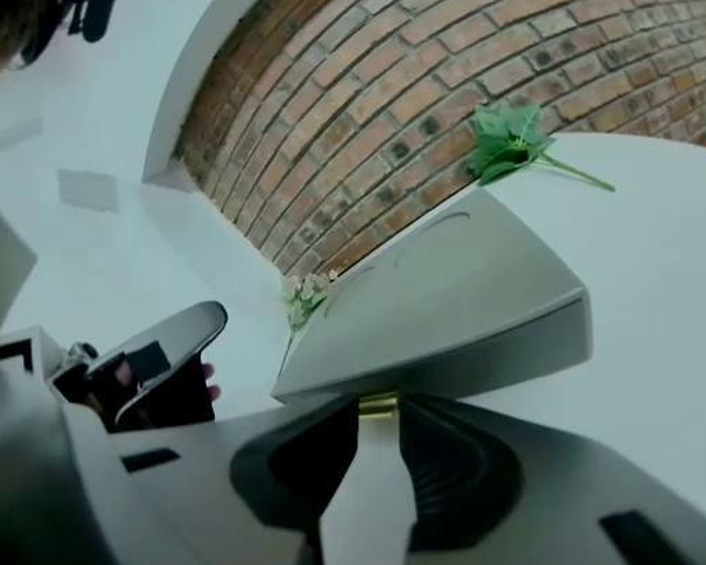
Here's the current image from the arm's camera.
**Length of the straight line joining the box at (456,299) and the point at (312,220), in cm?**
50.1 centimeters

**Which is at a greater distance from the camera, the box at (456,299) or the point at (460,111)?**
the point at (460,111)

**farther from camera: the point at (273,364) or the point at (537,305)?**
the point at (273,364)

